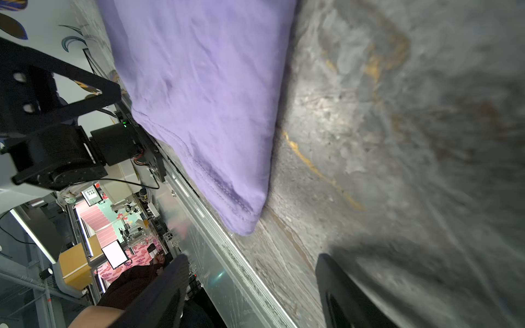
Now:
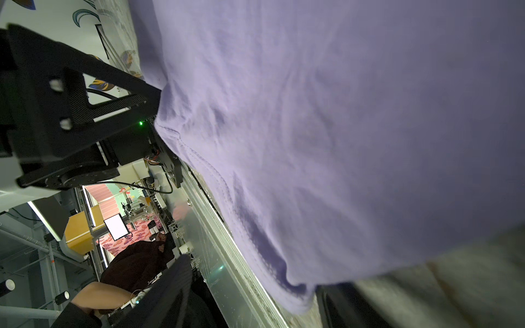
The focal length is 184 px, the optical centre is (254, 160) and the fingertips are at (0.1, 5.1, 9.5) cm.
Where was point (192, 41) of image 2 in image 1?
[143, 31]
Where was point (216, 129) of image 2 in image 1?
[167, 93]
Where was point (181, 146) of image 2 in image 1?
[152, 126]
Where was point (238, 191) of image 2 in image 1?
[194, 145]
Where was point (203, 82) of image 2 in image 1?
[156, 61]
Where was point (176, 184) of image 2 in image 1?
[160, 178]
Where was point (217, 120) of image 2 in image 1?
[167, 86]
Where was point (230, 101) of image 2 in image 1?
[172, 69]
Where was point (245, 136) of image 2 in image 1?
[180, 85]
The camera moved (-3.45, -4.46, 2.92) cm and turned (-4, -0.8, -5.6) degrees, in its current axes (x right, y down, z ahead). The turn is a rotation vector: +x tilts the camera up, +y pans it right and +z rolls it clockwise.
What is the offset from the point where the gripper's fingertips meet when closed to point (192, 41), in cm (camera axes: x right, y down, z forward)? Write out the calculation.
In image 1: (143, 31)
Lens distortion: small, but non-square pixels can throw off triangulation
Depth ≈ 8.2 cm
Right of the camera ≈ -2.8 cm
Down from the camera ≈ -5.0 cm
Offset = (right, down, depth) - fingertips = (-2.8, -5.0, 8.2) - (0.1, 5.1, 9.5) = (-2.9, -10.1, -1.3) cm
Would closing now pinch that exact spot? no
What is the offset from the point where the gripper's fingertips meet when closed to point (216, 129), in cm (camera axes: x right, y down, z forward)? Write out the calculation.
In image 1: (167, 93)
Lens distortion: small, but non-square pixels can throw off triangulation
Depth ≈ 9.9 cm
Right of the camera = (x - centre x) * depth / focal length = (216 - 254) * 9.9 / 184 = -2.0 cm
Down from the camera = (y - centre y) * depth / focal length = (129 - 160) * 9.9 / 184 = -1.7 cm
Offset = (right, down, depth) - fingertips = (-2.0, -1.7, 9.9) - (0.1, 5.1, 9.5) = (-2.1, -6.8, 0.4) cm
Would closing now pinch that exact spot? no
